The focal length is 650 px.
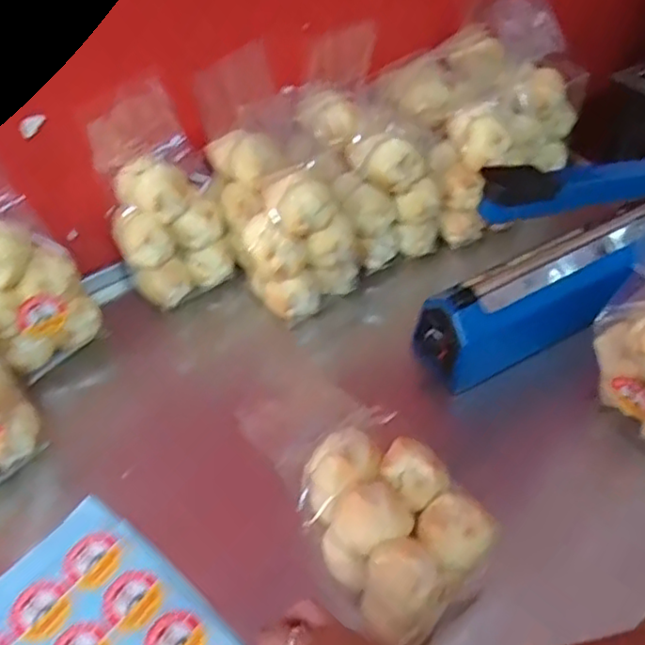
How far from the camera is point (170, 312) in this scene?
2.341 ft

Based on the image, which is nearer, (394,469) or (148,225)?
(394,469)

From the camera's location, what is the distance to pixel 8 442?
1.874ft

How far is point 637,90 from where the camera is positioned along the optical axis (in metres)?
0.882

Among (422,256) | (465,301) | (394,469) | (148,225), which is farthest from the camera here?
(422,256)

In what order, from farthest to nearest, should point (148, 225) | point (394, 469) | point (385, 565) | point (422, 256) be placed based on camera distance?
point (422, 256)
point (148, 225)
point (394, 469)
point (385, 565)

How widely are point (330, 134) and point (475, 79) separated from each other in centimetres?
20.3

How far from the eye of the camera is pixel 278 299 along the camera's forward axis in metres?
0.669

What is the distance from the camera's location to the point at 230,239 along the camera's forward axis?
711 mm

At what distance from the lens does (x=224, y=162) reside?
0.674 metres

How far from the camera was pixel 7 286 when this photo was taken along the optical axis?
59.7 centimetres

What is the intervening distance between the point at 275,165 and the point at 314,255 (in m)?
0.102

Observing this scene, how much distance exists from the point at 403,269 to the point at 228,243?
0.197 m

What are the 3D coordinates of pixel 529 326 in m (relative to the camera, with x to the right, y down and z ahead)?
(0.195, 0.004, 0.610)

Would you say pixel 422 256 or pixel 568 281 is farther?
pixel 422 256

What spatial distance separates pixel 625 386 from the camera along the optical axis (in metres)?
0.532

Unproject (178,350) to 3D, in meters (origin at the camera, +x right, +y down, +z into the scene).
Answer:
(-0.155, 0.030, 0.708)

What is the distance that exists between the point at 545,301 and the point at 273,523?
34.9 cm

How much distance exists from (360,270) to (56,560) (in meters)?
0.396

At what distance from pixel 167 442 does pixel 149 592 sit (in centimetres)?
19.7

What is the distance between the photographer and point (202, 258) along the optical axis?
0.692 meters

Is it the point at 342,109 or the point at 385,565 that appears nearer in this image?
the point at 385,565

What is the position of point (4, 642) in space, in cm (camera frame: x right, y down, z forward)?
(-23.2, 23.3, 49.2)
